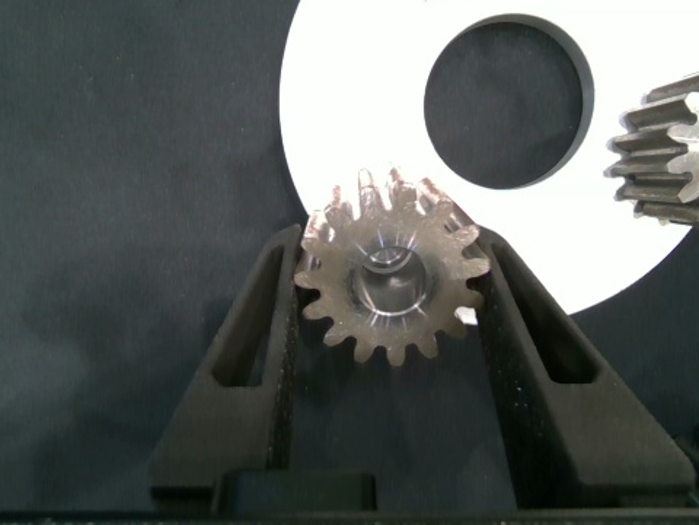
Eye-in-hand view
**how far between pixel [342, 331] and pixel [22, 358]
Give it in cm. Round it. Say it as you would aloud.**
thirteen centimetres

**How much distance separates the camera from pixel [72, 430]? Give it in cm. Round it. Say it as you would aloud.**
seventeen centimetres

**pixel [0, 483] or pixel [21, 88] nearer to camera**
pixel [21, 88]

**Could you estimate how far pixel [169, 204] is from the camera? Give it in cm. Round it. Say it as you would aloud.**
fifteen centimetres

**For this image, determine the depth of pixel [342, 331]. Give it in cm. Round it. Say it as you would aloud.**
eleven centimetres

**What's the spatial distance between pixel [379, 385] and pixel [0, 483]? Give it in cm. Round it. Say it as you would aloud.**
fifteen centimetres

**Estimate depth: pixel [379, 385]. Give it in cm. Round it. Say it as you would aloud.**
sixteen centimetres

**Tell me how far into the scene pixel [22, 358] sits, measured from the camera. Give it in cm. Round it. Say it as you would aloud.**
sixteen centimetres

